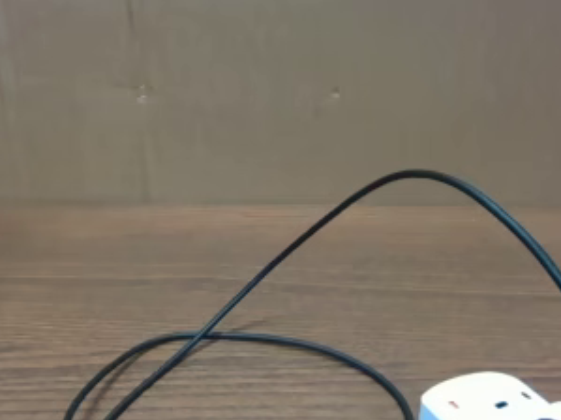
Q1. How far off is the surface at (308, 269) from whoever took this picture in cm? Digits only.
A1. 51.4

Q2. depth from camera for the surface at (59, 119)
(in cm) Digits only.
A2. 61.9

Q3. The surface at (526, 317) — depth in cm? Digits only.
A3. 44.7

Q4. Calculate the distance from the surface at (526, 317) to the surface at (436, 269). (in cm) Digits only.
A4. 8.5

